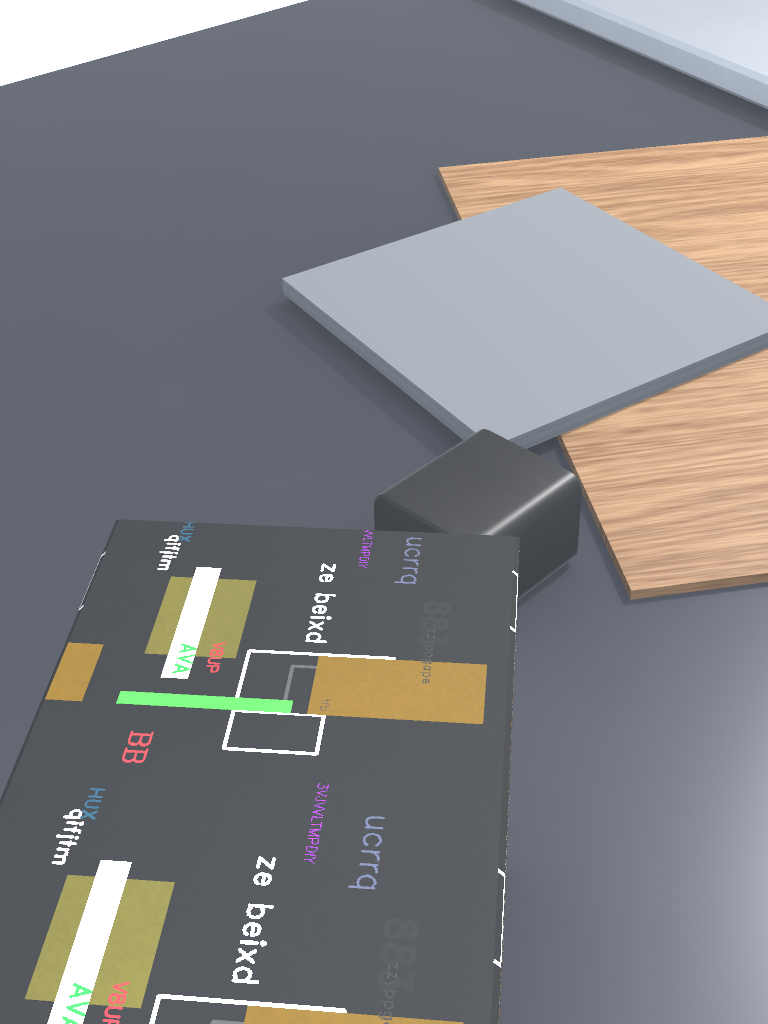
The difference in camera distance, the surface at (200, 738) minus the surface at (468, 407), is -18.3 centimetres.
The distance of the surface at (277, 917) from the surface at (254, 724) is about 2.9 centimetres.
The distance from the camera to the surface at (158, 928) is 15.1 centimetres.
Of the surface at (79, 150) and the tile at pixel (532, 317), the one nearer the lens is the tile at pixel (532, 317).
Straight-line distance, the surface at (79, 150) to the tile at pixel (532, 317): 21.4 centimetres.
